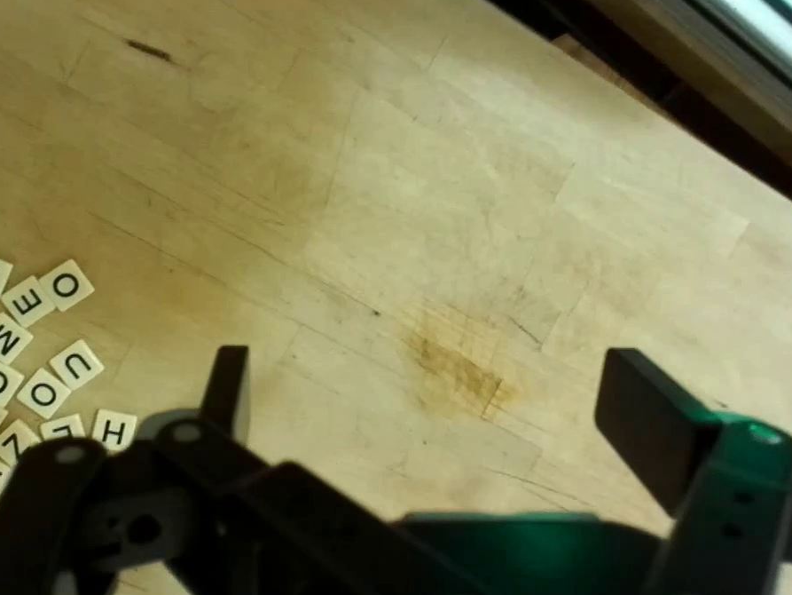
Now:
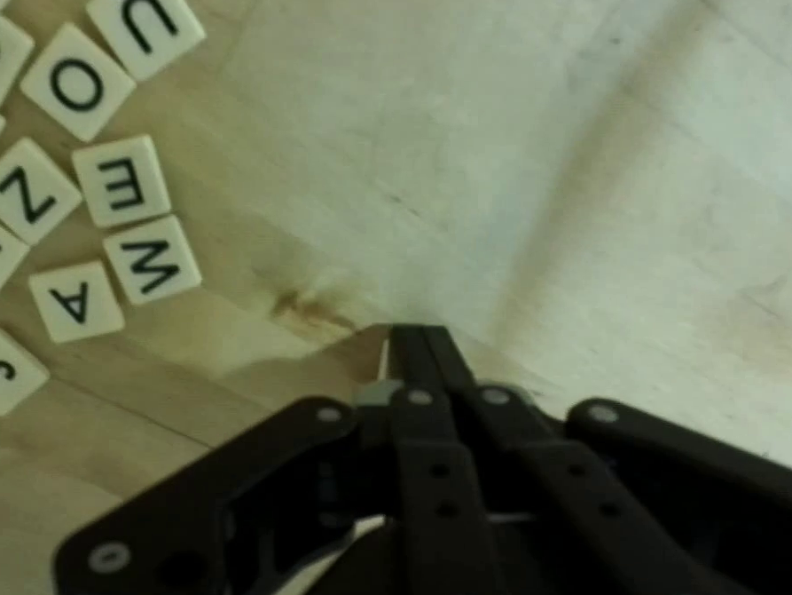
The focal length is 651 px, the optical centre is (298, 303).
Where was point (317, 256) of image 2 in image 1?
hidden
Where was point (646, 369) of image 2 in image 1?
hidden
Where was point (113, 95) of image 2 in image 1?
[61, 397]
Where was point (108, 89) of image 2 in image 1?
[58, 394]
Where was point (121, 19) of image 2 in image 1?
[65, 365]
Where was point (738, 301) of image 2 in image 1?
[385, 470]
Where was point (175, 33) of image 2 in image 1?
[89, 369]
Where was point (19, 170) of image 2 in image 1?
[13, 434]
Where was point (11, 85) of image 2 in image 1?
[12, 397]
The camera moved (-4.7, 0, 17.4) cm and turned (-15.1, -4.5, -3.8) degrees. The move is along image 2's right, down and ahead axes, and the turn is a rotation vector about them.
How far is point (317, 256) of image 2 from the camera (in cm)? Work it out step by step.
In image 1: hidden, so can't triangulate
Depth by eye ~ 16.4 cm
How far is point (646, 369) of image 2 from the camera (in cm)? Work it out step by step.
In image 1: hidden, so can't triangulate
Depth by eye ~ 18.0 cm
